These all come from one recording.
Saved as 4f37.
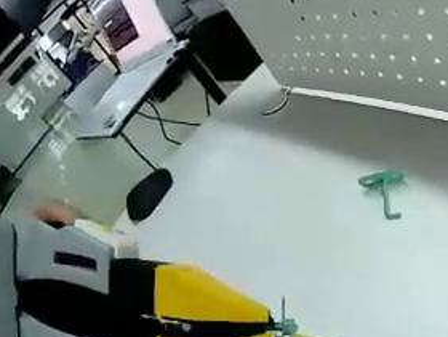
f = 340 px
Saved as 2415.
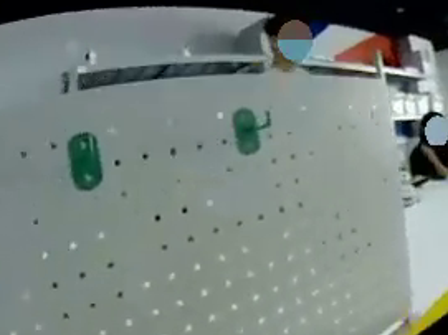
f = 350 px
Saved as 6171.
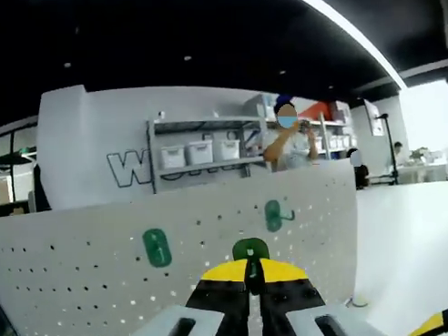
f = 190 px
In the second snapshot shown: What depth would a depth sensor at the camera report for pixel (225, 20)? 321.8 centimetres.
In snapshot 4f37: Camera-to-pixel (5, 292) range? 13.2 centimetres.
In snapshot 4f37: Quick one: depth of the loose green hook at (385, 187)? 28.8 centimetres.
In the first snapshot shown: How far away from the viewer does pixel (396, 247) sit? 24.8 centimetres.
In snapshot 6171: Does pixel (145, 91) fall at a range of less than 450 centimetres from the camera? Yes.
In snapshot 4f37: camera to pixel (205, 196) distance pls 46.8 centimetres.
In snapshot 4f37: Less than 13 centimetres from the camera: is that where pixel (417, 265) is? No.
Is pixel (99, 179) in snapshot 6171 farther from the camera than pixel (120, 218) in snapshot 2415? Yes.
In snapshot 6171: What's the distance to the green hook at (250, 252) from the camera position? 11.8 centimetres.
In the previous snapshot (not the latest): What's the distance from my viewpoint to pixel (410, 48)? 408.3 centimetres.
